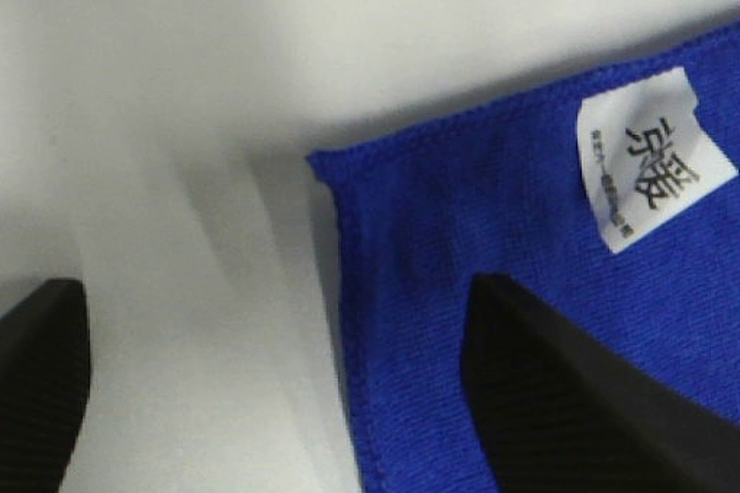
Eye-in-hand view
(1) What distance along the pointing axis separates the jaws from the royal-blue plush towel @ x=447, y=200?
Solution: 3.1 cm
(2) Looking at the image, does the royal-blue plush towel sit to the right of the end effector? True or false?
Solution: True
